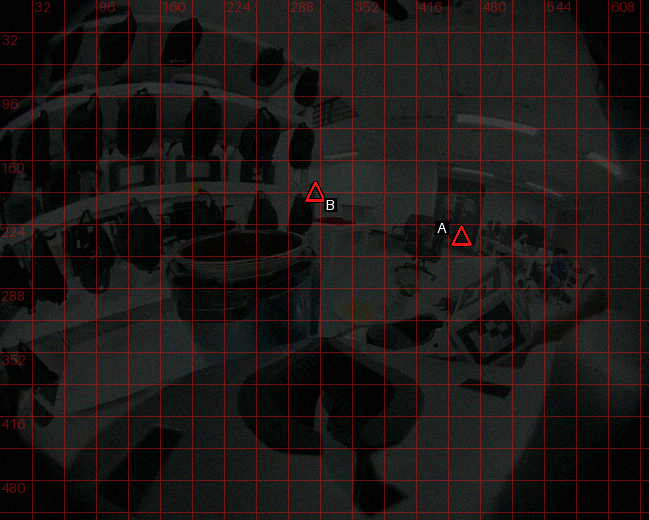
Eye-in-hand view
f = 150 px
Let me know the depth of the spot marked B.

about 4.07 m

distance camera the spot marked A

about 3.66 m

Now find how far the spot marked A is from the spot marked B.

about 4.59 m

